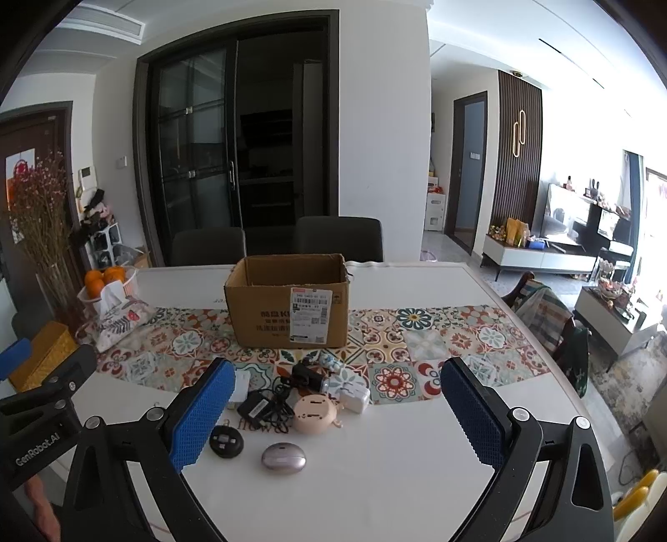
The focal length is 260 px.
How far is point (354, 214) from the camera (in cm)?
166.6
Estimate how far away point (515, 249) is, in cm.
218.8
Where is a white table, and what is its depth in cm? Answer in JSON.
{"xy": [396, 480], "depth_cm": 28.2}
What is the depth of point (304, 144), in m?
1.621
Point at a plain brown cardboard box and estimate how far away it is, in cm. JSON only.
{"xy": [267, 325], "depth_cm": 49.2}
